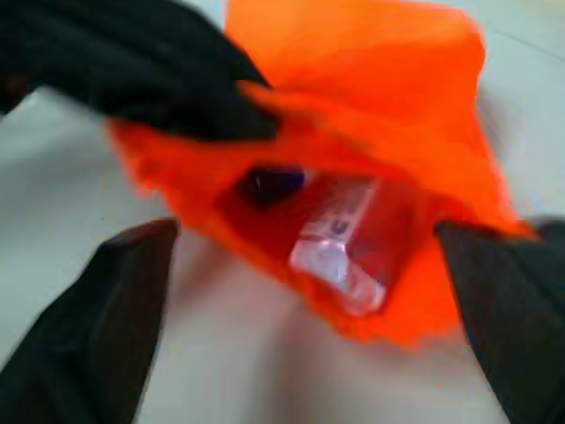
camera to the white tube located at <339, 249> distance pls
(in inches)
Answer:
5 inches or so.
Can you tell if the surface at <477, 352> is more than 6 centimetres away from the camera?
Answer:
yep
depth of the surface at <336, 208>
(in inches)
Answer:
The camera is 6 inches from the surface at <336, 208>.
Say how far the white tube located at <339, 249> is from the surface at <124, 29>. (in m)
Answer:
Roughly 0.09 metres.
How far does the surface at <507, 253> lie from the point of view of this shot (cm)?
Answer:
I'd estimate 7 centimetres.
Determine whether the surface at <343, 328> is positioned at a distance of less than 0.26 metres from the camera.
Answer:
yep
